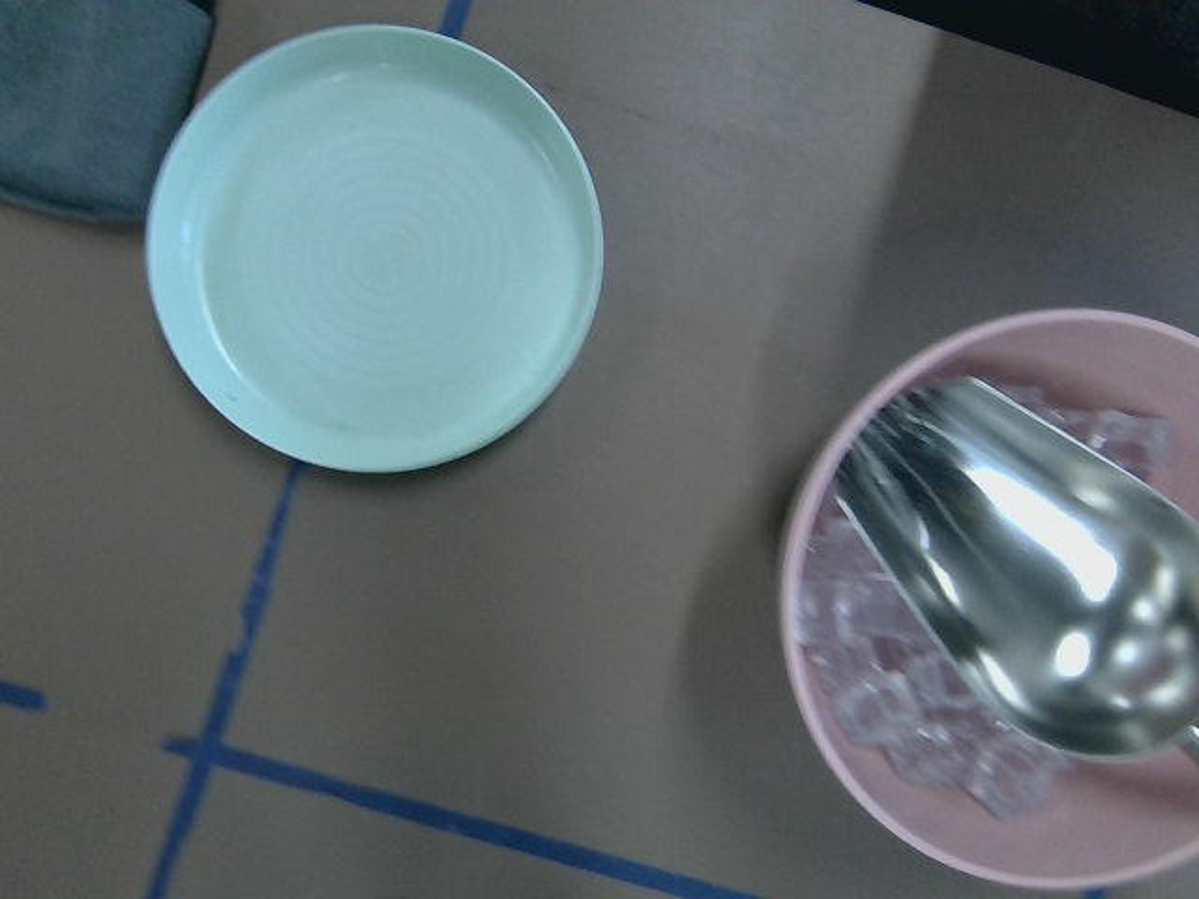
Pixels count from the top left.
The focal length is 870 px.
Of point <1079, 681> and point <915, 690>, point <1079, 681> is higher.
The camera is 38.4 centimeters above the tabletop.
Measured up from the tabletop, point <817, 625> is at 4.9 centimeters.
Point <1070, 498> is 8.5 centimeters above the tabletop.
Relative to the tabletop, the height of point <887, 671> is 4.8 centimeters.
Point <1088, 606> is 9.1 centimeters above the tabletop.
